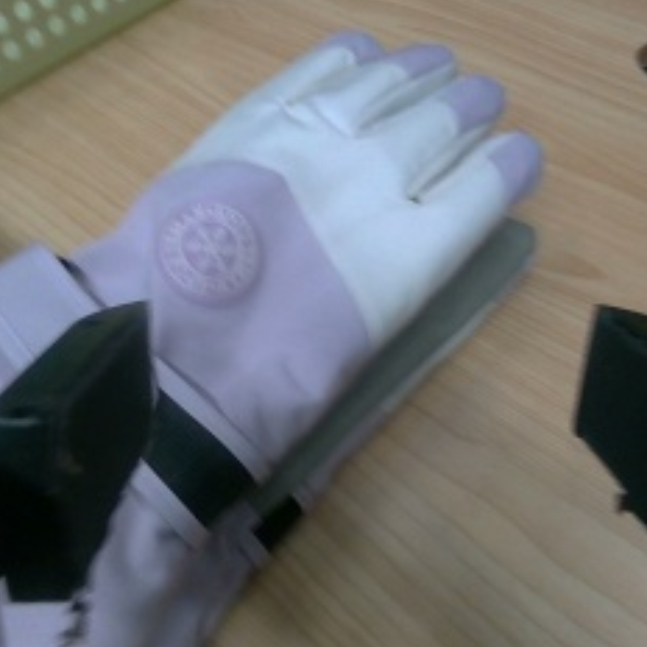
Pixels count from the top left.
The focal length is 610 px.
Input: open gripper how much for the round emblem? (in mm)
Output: 27 millimeters
